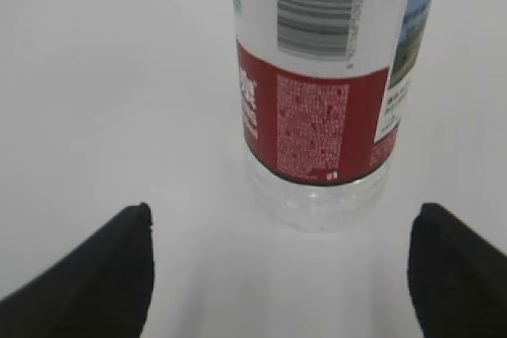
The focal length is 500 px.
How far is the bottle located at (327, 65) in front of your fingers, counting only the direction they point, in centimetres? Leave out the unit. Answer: 3.5
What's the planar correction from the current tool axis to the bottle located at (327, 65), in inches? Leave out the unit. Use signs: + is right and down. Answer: [0.6, -1.1]
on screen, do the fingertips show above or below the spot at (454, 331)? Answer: above
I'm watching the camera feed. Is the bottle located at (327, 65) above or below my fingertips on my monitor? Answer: above
